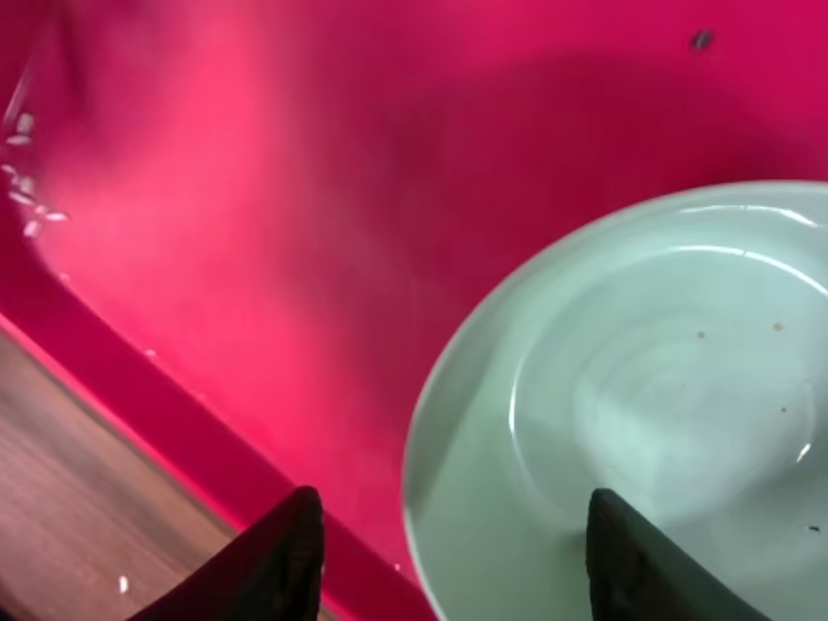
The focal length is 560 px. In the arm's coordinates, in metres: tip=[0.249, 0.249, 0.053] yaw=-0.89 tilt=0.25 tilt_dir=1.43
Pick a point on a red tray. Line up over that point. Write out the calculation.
Red tray: at (307, 161)
Spot straight below the gripper: (476, 433)
Gap right in the picture ~ -0.048 m
Gap up in the picture ~ 0.058 m
Picture right, in the arm's axes = (cos(yaw), sin(yaw)) = (cos(-0.89), sin(-0.89)) = (0.629, -0.777)
Picture up, in the arm's axes = (-sin(yaw), cos(yaw)) = (0.777, 0.629)
Move = gap right * picture right + gap up * picture up = -0.048 * (0.629, -0.777) + 0.058 * (0.777, 0.629) = (0.015, 0.074) m
New position = tip + move = (0.249, 0.249) + (0.015, 0.074) = (0.264, 0.323) m
Length of the move = sqrt(0.015**2 + 0.074**2) = 0.076 m
Lined up to begin with (within 0.02 m)? 0.076 >= 0.02, so no
